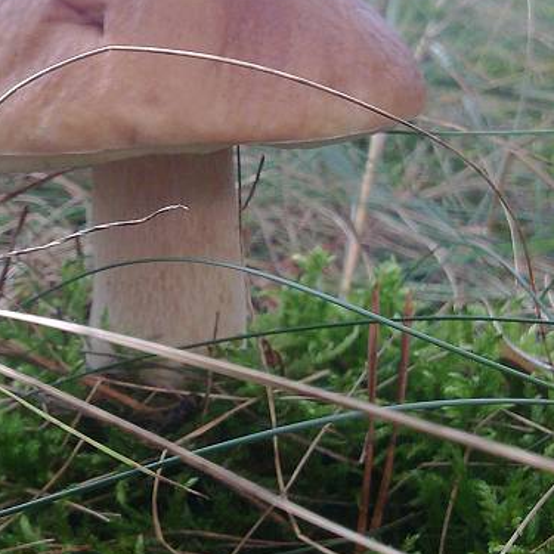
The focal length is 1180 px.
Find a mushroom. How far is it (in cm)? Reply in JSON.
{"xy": [157, 96], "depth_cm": 20.1}
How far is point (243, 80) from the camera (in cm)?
20.6
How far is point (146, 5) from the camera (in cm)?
21.0
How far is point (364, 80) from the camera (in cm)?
21.7
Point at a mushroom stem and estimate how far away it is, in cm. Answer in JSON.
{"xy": [166, 237], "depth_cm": 24.5}
